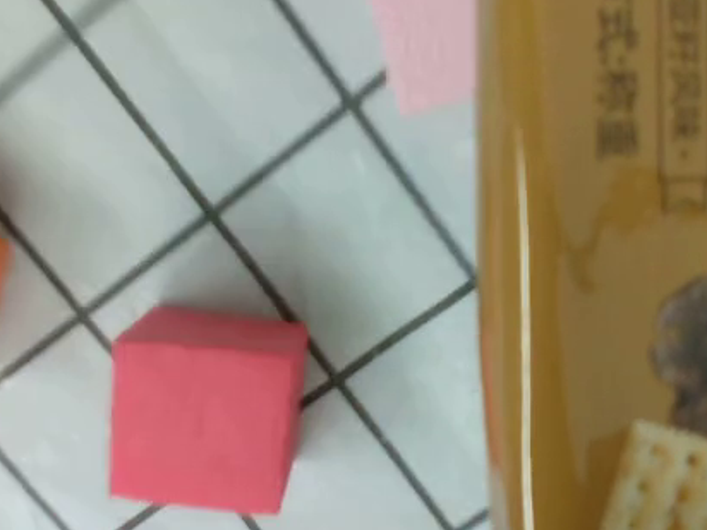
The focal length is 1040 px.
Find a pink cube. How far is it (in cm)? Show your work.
Position in the image: (208, 385)
Edge pixels: (193, 505), (213, 314)
Apparent size = √((213 - 193)² + (505 - 314)²) = 192 px
Physical size ≈ 4.5 cm
Depth = focal length · physical size / apparent size = 1040 · 4.5 / 192 = 24.4 cm
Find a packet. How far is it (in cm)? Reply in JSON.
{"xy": [673, 67], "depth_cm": 8.6}
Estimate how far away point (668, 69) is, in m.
0.09
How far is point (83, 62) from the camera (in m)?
0.24
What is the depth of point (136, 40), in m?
0.24
